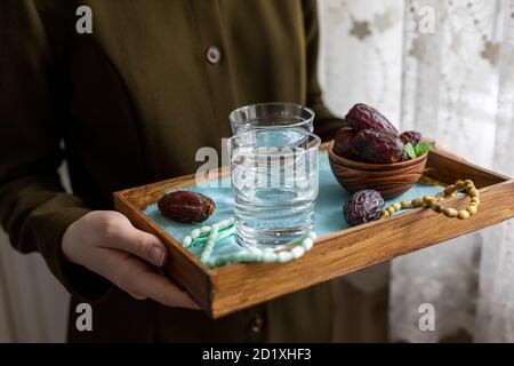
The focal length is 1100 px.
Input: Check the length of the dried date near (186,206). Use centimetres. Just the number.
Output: 4.7
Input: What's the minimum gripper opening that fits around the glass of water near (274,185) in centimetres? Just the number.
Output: 6.8
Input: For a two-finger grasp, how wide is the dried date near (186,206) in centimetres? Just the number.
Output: 2.4
